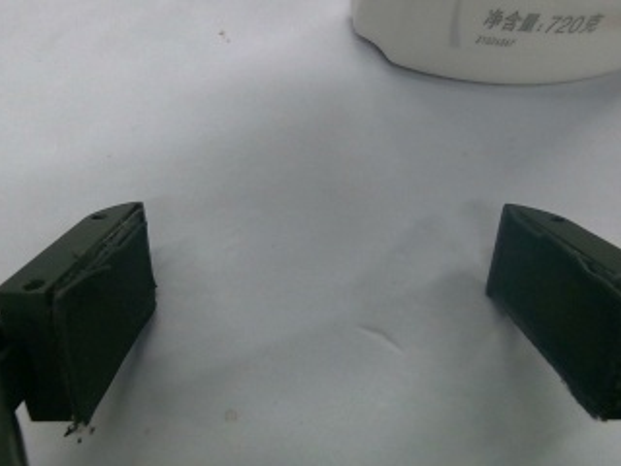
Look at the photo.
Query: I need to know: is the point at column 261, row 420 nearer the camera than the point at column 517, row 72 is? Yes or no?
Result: Yes.
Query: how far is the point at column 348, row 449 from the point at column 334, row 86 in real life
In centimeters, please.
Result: 10.0 cm.
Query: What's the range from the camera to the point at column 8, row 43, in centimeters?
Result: 13.0 cm.
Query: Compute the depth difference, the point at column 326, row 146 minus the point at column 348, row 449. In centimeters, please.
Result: 3.1 cm.
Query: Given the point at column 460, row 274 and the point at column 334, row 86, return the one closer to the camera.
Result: The point at column 460, row 274.
